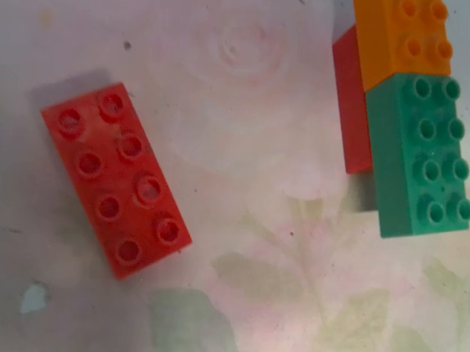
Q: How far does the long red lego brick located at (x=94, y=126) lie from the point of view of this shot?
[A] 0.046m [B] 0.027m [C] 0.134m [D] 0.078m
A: C
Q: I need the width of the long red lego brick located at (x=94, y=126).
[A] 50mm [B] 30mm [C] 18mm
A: B
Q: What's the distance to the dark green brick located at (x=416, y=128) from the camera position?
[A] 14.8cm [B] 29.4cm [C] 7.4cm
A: A
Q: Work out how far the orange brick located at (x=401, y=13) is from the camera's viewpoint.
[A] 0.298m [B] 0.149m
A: B
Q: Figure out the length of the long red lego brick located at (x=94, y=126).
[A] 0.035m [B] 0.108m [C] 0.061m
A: C
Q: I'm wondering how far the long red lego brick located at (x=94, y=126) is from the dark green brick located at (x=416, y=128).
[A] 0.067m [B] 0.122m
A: B
